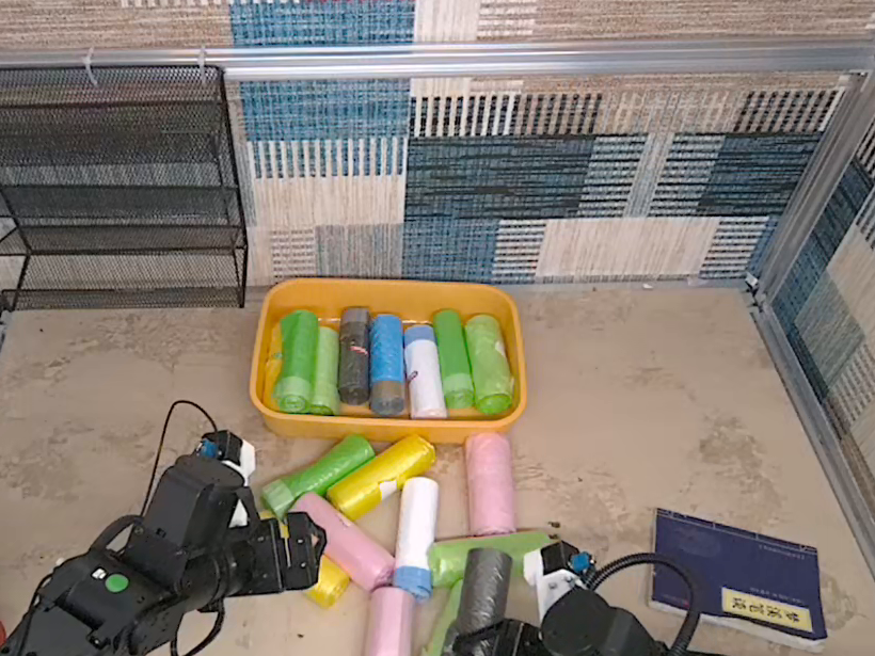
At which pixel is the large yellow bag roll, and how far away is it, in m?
(271, 360), 1.093 m
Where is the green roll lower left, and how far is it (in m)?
(329, 363), 1.087 m
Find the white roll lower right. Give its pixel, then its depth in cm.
(420, 357), 109.1 cm
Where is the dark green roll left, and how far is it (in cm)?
(299, 342), 107.5 cm
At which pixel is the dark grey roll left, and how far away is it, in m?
(355, 325), 1.131 m
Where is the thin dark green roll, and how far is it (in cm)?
(451, 337), 113.1 cm
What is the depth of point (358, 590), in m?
0.92
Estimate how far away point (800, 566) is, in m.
0.94
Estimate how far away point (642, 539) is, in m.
0.97
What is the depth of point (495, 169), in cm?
111.6
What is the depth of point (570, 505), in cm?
100.0
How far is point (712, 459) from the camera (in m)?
1.05
